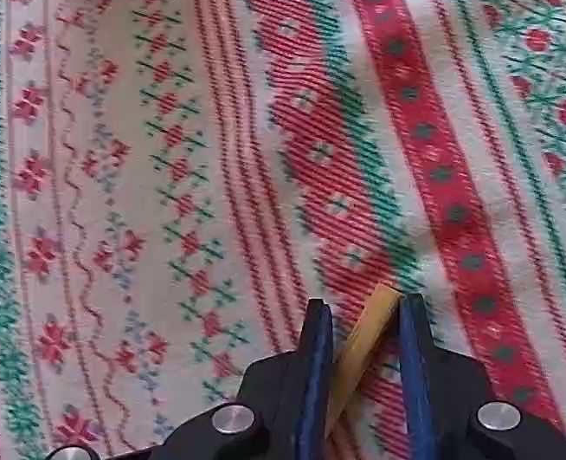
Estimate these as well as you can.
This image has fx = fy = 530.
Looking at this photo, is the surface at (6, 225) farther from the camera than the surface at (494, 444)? yes
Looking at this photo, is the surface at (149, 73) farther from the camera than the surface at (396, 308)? yes
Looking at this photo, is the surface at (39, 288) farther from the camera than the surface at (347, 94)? yes
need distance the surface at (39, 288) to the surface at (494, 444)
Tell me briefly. Straight line: 5.6 inches.
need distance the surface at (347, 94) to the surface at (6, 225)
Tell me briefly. ~4.9 inches
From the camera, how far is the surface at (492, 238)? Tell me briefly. About 4.8 inches.
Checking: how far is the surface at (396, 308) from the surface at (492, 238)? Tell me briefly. Roughly 1.1 inches in a straight line.
